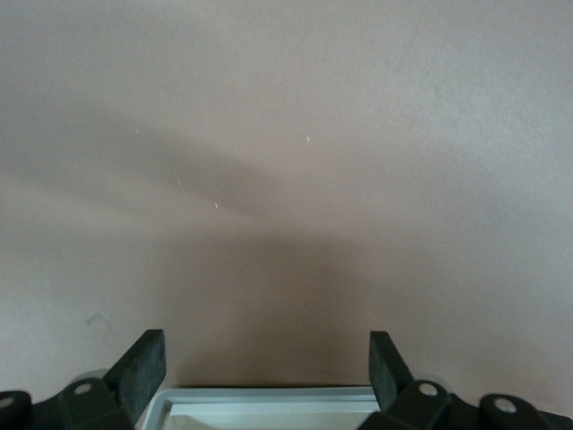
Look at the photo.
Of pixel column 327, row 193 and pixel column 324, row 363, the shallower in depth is pixel column 327, row 193.
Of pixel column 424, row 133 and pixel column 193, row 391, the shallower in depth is pixel column 424, row 133.
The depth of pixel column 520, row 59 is 25.4cm.
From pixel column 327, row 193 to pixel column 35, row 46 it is 24.2cm.
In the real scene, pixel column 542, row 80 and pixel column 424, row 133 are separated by 9.2cm, point to point.
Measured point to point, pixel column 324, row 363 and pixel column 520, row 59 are 32.8cm apart.
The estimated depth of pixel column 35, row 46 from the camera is 24.6cm.
